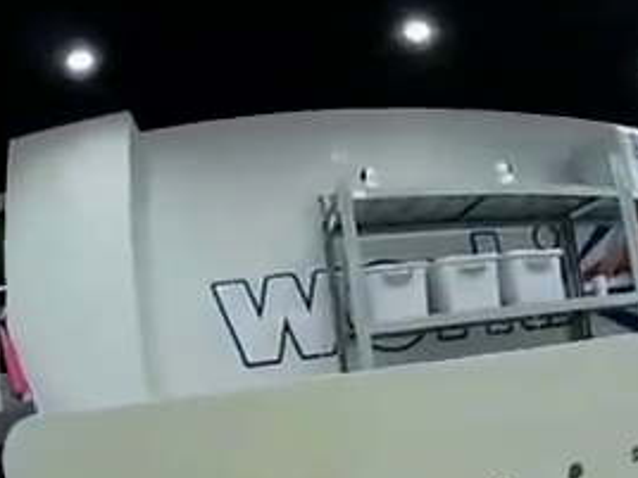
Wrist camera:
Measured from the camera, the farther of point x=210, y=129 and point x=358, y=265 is point x=210, y=129.
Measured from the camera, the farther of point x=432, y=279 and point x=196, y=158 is point x=196, y=158.
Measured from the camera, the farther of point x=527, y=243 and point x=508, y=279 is point x=527, y=243.
